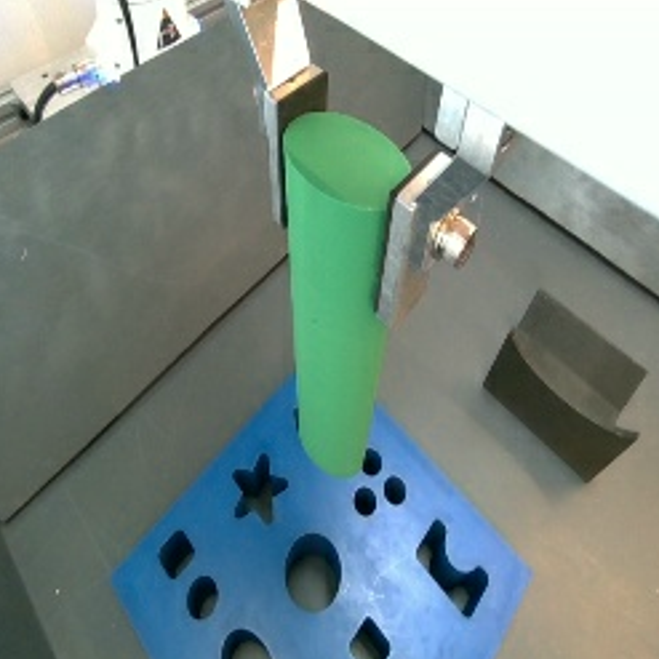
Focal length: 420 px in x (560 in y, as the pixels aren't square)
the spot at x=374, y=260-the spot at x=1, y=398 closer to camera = spot at x=374, y=260
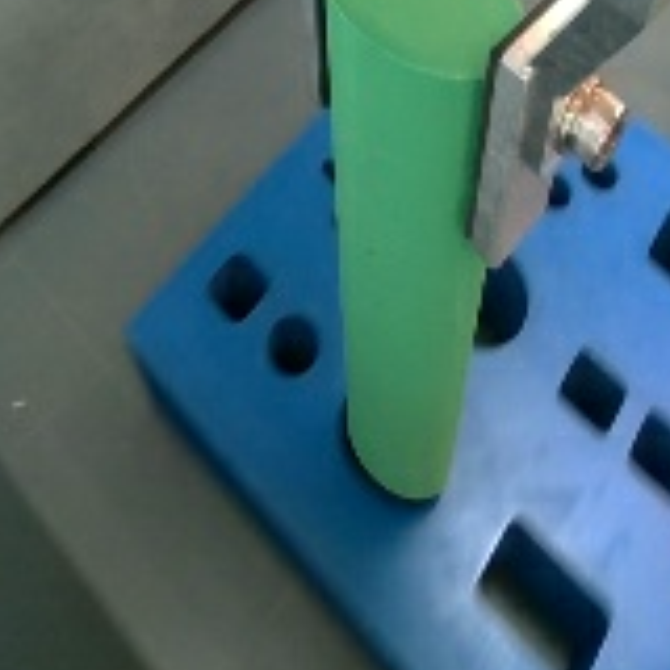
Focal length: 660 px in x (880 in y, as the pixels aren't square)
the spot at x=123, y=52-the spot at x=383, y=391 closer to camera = spot at x=383, y=391
